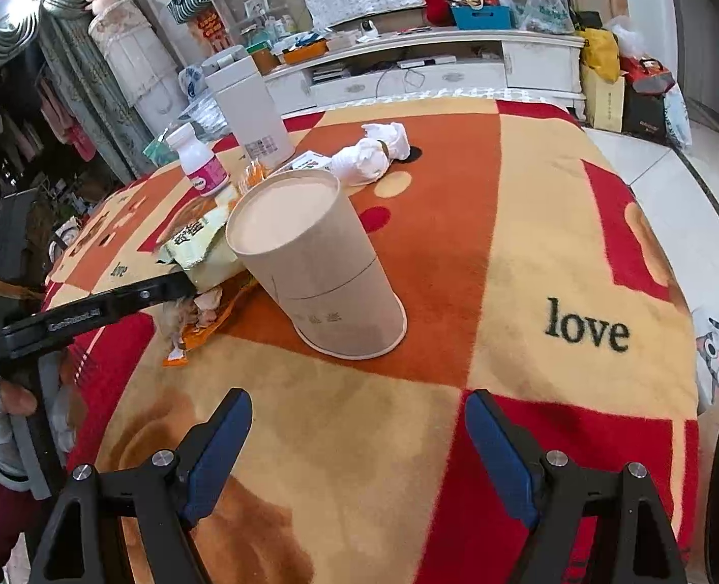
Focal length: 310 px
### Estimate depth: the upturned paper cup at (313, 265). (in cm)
11.8 cm

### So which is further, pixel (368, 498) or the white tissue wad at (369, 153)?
The white tissue wad at (369, 153)

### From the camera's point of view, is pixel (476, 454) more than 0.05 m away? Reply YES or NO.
YES

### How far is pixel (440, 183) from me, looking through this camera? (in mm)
243 mm

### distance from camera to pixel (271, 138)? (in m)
0.344 m

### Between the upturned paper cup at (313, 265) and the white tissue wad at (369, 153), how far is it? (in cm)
16.5 cm

